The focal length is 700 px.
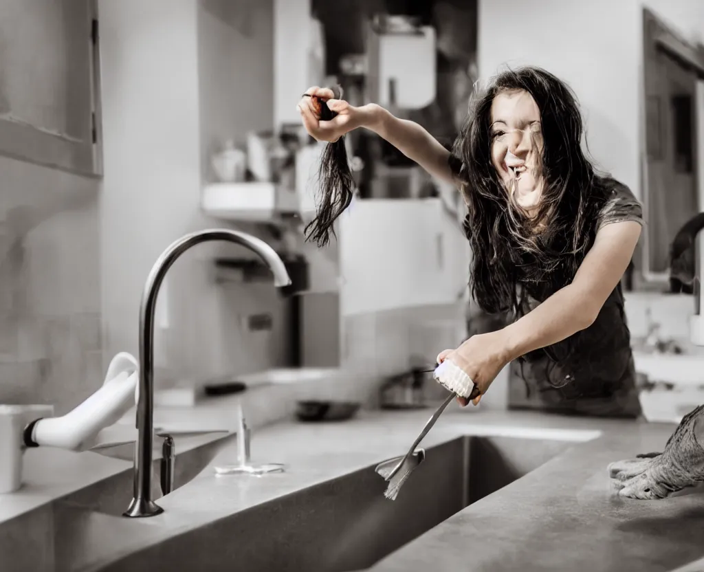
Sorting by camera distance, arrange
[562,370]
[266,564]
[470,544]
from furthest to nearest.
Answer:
[562,370]
[266,564]
[470,544]

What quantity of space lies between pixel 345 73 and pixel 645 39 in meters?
0.58

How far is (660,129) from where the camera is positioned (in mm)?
1278

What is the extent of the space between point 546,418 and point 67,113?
1.00 meters

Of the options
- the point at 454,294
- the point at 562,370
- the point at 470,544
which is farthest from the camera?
the point at 454,294

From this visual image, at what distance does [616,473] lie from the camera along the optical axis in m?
1.01

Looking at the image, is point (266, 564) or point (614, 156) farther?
point (614, 156)

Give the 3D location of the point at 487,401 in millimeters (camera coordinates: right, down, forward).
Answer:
(274, 233, 1412)

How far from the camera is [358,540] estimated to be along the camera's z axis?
103cm

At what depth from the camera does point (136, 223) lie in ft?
3.66

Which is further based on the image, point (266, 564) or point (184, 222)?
point (184, 222)

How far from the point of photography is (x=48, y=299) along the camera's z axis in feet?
3.03

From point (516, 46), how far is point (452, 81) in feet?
0.47

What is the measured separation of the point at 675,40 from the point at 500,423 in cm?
78

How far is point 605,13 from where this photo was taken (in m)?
1.29

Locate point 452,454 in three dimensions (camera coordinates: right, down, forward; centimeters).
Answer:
(18, 30, 126)

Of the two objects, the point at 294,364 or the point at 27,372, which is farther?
the point at 294,364

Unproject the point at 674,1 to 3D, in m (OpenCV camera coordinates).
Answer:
(0.59, -0.52, 1.27)

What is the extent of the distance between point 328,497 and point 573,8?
38.2 inches

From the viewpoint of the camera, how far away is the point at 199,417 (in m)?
1.22

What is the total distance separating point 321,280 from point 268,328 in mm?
146

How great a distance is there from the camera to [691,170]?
1268 millimetres

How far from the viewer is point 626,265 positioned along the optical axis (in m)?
0.75
